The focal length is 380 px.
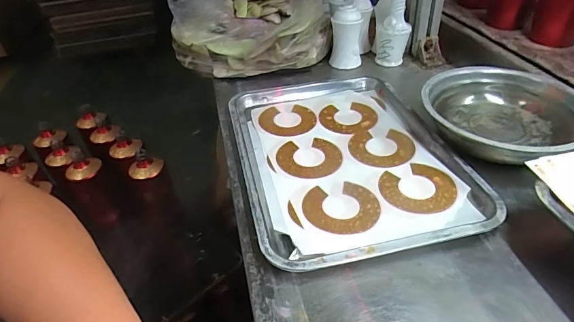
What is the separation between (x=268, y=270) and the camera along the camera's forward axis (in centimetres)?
36.1

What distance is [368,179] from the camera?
0.46 metres

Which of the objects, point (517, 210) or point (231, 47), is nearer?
point (517, 210)

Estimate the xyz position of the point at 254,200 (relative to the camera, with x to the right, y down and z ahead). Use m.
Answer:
(-0.035, 0.043, 0.414)

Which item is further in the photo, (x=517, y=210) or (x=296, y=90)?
(x=296, y=90)

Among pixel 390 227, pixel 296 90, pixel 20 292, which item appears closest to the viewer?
pixel 20 292

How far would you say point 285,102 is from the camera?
2.007ft

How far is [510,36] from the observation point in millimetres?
722

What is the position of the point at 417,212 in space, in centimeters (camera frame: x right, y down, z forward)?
(14.1, 5.6, 41.3)

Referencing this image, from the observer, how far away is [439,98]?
21.83 inches

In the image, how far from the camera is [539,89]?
52.5cm

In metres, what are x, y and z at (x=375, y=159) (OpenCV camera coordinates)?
(0.114, -0.001, 0.491)

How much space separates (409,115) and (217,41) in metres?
0.34

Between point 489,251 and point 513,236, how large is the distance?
8.4 centimetres

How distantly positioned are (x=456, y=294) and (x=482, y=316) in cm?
2.6

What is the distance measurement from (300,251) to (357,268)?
0.06m

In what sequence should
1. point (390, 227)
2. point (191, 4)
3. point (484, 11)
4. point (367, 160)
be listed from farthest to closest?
point (484, 11) → point (191, 4) → point (367, 160) → point (390, 227)

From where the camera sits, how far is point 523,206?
421 mm

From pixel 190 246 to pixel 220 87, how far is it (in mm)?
396

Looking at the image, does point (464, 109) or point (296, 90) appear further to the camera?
point (296, 90)

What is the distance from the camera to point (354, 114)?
573mm

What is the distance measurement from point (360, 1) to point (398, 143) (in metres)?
0.33

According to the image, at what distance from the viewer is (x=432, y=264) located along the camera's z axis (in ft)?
1.20
